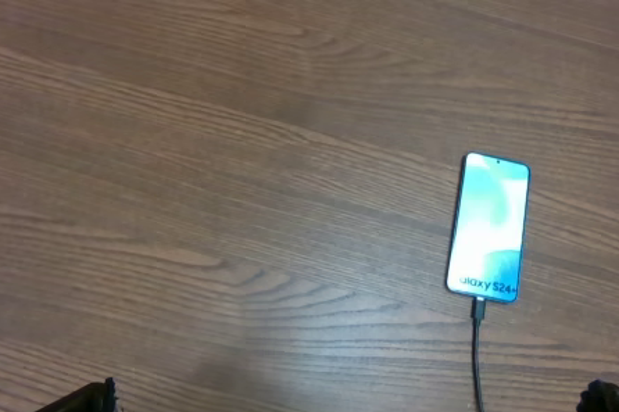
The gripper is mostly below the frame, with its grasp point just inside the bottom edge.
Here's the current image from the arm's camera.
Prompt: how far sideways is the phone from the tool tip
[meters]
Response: Right: 0.170 m.

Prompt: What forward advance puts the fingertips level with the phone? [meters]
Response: 0.394 m.

